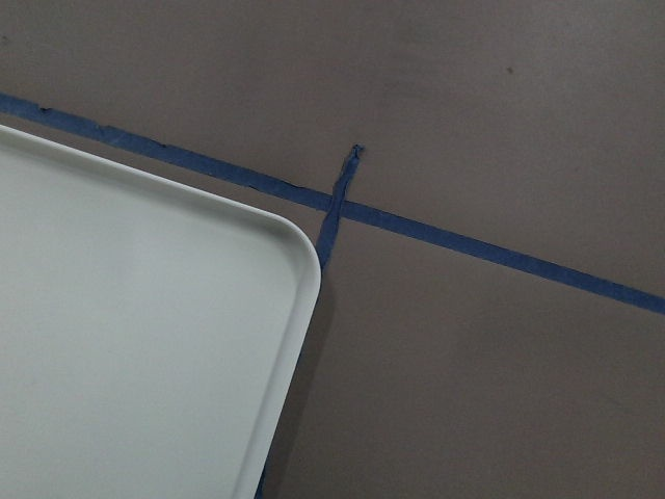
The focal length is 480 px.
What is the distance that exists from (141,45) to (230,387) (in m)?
0.192

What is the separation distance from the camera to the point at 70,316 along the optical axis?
25.1 centimetres

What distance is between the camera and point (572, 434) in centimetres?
28.2

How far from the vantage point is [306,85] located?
27.4 cm

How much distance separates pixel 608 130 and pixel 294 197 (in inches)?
7.75

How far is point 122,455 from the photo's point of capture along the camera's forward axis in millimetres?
250

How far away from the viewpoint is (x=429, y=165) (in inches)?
11.05

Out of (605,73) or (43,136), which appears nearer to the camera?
(43,136)

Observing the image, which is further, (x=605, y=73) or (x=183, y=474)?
(x=605, y=73)

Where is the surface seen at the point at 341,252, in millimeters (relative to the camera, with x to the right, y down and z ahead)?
(5, 0, 272)

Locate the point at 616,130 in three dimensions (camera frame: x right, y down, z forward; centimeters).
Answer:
(17.4, -7.5, 29.6)

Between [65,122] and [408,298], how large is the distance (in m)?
0.210

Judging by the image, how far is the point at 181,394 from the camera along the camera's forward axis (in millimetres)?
255

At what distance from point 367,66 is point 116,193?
0.513 ft

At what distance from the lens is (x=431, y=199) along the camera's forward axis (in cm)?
28.0

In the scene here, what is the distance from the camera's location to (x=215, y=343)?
0.258m

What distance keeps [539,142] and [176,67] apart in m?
0.215

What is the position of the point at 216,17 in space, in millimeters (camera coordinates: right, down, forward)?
(-65, -132, 270)

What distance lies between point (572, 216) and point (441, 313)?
10.0 cm

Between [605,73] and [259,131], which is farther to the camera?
[605,73]

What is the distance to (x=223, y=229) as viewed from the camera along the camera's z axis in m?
0.262
